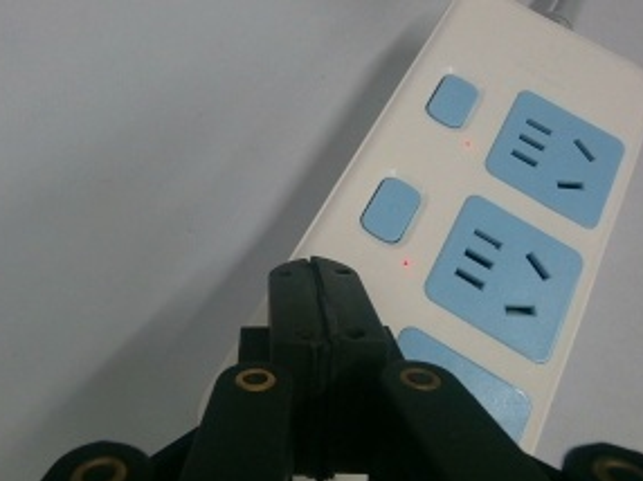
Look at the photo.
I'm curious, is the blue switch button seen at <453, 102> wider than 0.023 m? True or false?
False
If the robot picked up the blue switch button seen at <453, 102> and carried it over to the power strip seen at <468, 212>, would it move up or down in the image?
down
